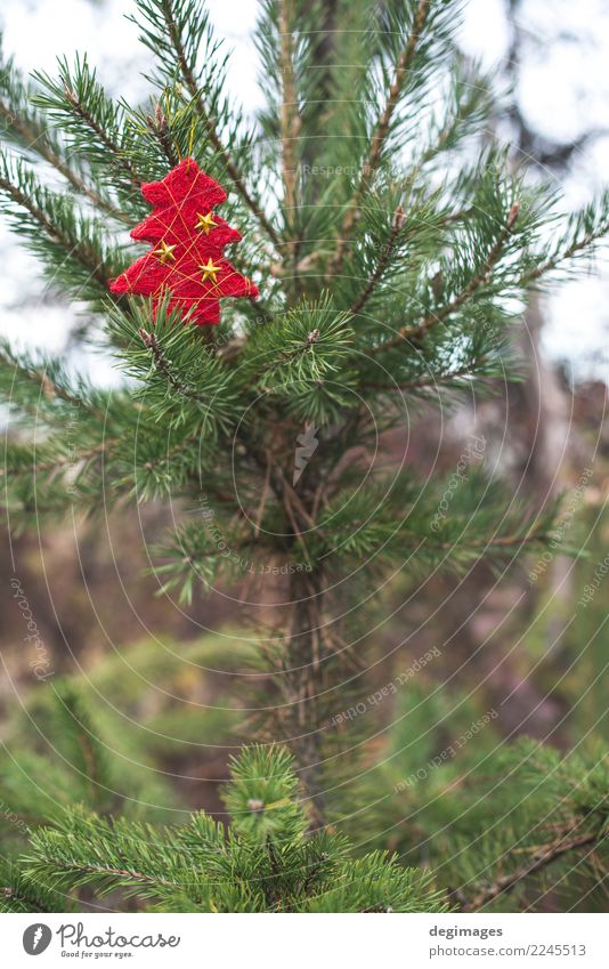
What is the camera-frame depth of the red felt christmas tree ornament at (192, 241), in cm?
39.5
